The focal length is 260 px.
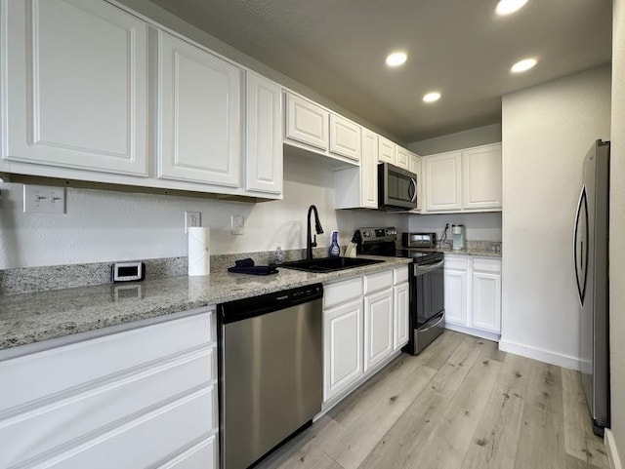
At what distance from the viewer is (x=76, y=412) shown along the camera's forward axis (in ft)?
2.48

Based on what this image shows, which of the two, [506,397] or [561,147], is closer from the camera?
[506,397]

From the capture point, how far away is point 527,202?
239 cm

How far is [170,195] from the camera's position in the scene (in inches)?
59.8

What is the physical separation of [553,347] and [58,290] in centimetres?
355

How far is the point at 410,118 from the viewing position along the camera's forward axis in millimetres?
3037

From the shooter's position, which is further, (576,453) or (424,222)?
(424,222)

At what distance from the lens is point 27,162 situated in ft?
2.98

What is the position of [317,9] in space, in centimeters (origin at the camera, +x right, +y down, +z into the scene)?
(3, -132, 150)

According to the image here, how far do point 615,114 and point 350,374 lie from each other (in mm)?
2001

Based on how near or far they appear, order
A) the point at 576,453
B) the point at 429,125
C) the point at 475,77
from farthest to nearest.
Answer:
the point at 429,125 → the point at 475,77 → the point at 576,453

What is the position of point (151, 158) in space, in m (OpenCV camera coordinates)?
(-0.74, -0.35, 1.19)

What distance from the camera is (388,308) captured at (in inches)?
84.0

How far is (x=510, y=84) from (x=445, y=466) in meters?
2.93

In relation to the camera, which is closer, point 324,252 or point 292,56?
point 292,56

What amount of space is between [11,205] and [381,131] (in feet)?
11.2

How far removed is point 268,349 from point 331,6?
75.2 inches

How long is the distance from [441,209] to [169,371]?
332cm

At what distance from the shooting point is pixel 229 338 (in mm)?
1081

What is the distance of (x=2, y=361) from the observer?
65 centimetres

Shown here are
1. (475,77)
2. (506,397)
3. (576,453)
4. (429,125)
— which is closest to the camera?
(576,453)

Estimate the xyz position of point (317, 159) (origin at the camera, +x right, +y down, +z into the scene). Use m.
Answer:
(0.05, -0.64, 2.19)

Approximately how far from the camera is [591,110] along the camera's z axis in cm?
210
